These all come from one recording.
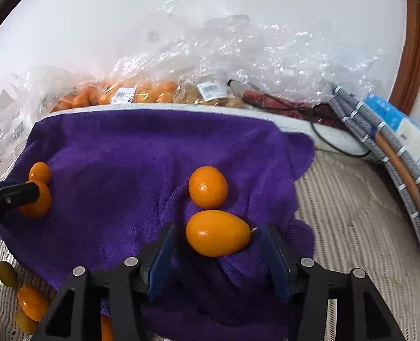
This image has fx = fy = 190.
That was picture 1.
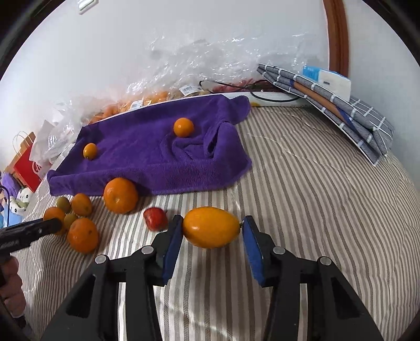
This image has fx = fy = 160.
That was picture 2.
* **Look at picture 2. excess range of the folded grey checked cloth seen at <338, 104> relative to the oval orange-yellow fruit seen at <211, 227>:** 2.8 inches
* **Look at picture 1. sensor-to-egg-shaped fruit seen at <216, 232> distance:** 4.3 inches
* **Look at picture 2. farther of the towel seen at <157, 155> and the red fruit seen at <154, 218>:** The towel
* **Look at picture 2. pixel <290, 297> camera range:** 1.8 inches
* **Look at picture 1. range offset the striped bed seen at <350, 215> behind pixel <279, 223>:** 1.5 inches
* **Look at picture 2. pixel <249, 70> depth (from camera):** 11.9 inches
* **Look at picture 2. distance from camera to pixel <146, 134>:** 10.9 inches
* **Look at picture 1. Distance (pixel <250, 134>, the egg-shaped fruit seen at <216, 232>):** 4.7 inches
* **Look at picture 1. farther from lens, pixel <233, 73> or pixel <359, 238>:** Pixel <233, 73>
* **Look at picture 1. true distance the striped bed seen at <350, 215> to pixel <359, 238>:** 1.2 inches
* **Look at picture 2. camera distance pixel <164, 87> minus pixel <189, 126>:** 6.1 inches
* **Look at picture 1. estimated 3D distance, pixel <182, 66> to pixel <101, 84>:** 7.3 inches
